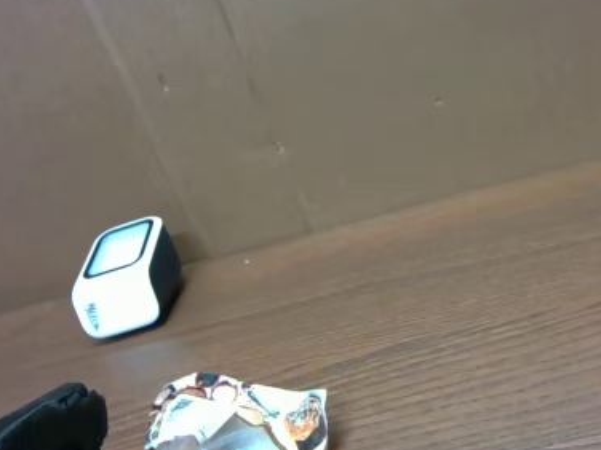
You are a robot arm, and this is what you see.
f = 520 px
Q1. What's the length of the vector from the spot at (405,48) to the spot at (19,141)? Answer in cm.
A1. 48.6 cm

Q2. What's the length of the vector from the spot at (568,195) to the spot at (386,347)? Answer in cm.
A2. 26.7 cm

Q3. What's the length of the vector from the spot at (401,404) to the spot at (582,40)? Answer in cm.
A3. 42.7 cm

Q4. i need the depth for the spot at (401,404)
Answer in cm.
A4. 34.8 cm

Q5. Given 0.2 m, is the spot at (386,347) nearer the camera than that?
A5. No

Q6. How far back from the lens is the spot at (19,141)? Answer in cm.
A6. 69.0 cm

